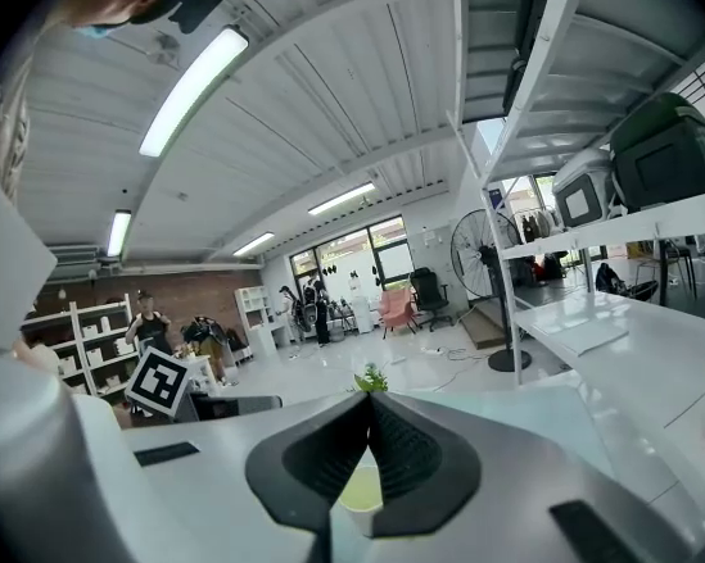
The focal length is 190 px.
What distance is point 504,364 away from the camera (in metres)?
1.351

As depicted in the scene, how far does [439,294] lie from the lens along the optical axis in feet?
11.112

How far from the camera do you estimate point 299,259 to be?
479.2cm

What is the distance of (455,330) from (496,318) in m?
0.707

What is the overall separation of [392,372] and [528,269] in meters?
3.321

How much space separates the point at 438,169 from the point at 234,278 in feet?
17.242

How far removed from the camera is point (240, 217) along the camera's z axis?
3.353 meters

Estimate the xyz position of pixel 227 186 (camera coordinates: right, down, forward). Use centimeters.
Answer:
(-178.2, -135.9, 243.1)

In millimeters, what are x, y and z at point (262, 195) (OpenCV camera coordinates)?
(-1477, -1408, 2959)

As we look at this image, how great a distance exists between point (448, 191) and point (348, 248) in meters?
2.562

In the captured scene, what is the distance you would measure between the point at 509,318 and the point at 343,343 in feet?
9.872

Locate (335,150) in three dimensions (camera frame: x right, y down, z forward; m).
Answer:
(-0.254, -1.768, 2.387)

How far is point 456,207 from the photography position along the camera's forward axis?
3.603 metres

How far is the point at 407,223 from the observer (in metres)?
4.016

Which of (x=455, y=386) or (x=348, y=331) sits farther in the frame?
(x=348, y=331)

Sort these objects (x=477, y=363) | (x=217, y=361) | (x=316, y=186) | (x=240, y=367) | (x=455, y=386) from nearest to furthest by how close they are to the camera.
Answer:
(x=455, y=386)
(x=477, y=363)
(x=316, y=186)
(x=217, y=361)
(x=240, y=367)

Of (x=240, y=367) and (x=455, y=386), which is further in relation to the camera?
(x=240, y=367)

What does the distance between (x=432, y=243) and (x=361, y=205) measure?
5.856ft

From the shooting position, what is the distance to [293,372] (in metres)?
2.952

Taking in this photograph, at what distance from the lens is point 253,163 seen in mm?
2190

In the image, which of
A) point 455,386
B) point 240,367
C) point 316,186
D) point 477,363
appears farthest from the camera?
point 240,367

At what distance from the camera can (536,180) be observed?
300.6 centimetres

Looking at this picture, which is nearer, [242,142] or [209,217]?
[242,142]
